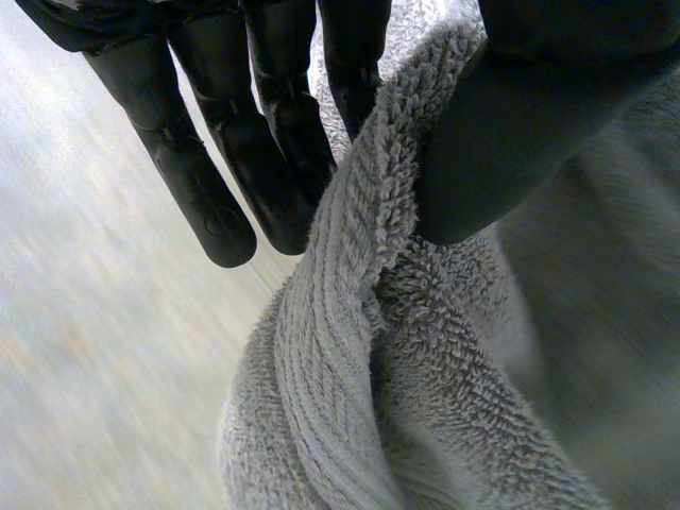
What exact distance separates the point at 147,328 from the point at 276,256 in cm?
20.2

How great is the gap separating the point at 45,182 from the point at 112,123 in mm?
121

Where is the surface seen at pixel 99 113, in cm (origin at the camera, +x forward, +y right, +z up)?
(59.4, -34.7, 20.9)

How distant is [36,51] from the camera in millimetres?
585

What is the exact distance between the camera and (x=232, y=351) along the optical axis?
1.901 ft

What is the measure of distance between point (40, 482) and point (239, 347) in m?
0.27

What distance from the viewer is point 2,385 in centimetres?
49.3

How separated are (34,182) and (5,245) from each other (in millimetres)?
91

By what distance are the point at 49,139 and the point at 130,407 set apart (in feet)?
1.24

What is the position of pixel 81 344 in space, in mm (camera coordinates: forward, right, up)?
(526, -330, -110)

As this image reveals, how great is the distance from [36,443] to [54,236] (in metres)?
0.26

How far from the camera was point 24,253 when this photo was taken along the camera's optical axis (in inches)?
20.82

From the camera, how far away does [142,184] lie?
59.1 centimetres

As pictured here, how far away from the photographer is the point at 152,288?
1.856 feet

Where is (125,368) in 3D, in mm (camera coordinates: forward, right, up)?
(535, -278, -142)

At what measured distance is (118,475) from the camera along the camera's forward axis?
50.8cm

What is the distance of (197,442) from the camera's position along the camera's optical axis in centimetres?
54.1

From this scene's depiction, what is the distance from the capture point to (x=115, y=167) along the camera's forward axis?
23.02 inches
